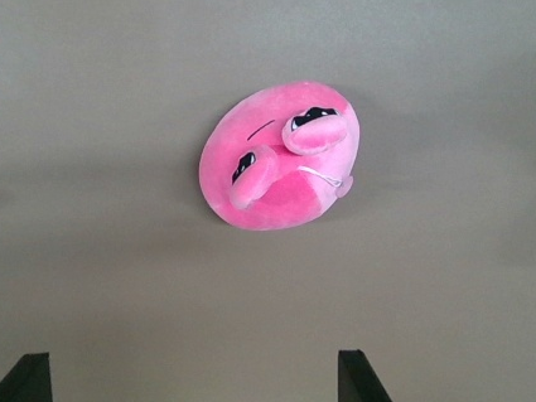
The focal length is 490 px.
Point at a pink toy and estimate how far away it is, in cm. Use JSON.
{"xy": [279, 155], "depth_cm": 46.5}
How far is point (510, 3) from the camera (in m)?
0.571
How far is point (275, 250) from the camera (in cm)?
64.8
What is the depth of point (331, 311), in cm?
66.2
